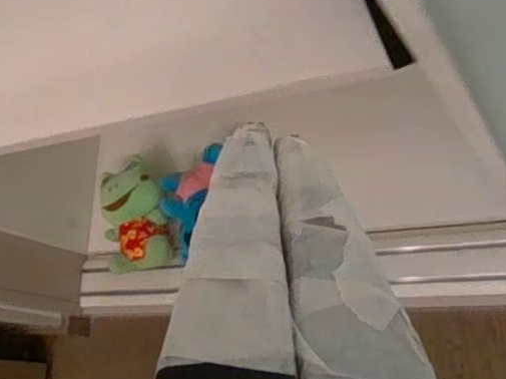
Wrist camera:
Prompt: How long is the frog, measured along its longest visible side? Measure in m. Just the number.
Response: 0.18

